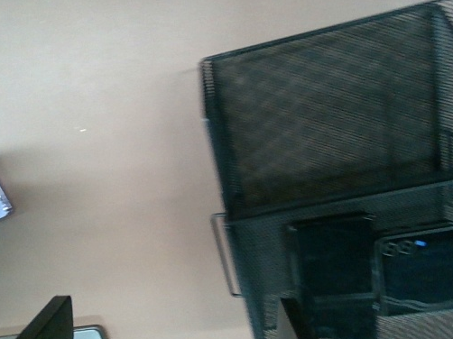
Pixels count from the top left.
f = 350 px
Prompt: If the arm swaps the places of the small squarish black phone near (x=330, y=264) and the long black slab phone near (x=429, y=269), which way does the small squarish black phone near (x=330, y=264) travel in the image, left or right?
Response: Right

Prompt: Which side of the small squarish black phone near (x=330, y=264) is the long black slab phone near (x=429, y=269) not on, left or right?
Response: Left

